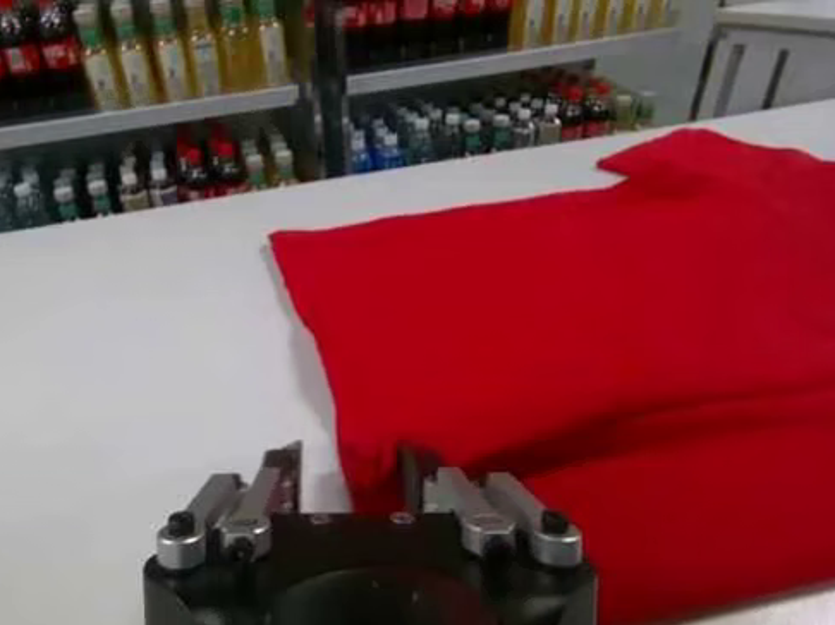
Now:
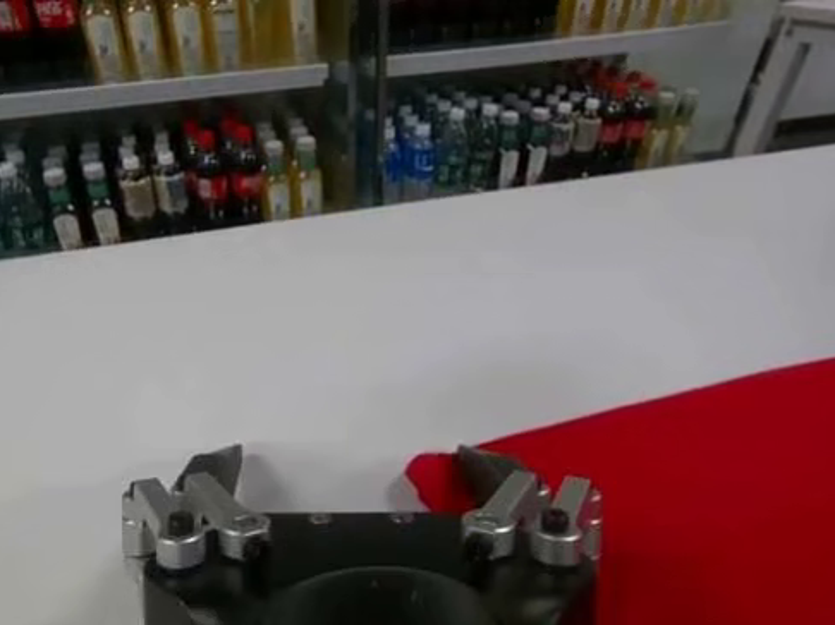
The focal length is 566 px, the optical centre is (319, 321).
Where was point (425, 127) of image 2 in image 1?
[392, 137]
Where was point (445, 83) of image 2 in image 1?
[416, 97]
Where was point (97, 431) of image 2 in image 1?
[37, 328]
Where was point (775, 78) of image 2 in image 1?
[717, 78]
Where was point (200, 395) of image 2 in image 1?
[108, 307]
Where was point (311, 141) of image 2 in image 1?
[288, 154]
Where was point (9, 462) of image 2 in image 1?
out of view
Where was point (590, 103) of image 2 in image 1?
[549, 109]
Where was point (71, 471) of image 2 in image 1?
[17, 347]
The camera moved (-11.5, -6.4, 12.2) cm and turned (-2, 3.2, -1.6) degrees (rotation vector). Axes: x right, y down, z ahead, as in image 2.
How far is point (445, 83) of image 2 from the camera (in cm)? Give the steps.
Match in image 1: (416, 97)
Lens distortion: small
Corrected for the turn = (416, 97) rotated by (2, -3.2, 1.6) degrees = (391, 78)
Shift in x = 391 - 445 = -54 px
Pixels from centre = 391 - 319 = 72 px
Depth = (focal length * move right - pixels from centre * move ahead) / shift = (566 * (-11.5) - 72 * 12.2) / (-54) = (-6509 - 878.4) / (-54) = -7387.4 / (-54) = 136.8 cm
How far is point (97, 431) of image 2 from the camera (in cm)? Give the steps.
Match in image 1: (37, 328)
Lens distortion: small
Corrected for the turn = (37, 328) rotated by (2, -3.2, 1.6) degrees = (-4, 300)
Shift in y = 300 - 431 = -131 px
Pixels from centre = 300 - 321 = -21 px
Depth = (focal length * move down - pixels from centre * move ahead) / shift = (566 * (-6.4) - (-21) * 12.2) / (-131) = (-3622.4 - (-256.2)) / (-131) = -3366.2 / (-131) = 25.7 cm
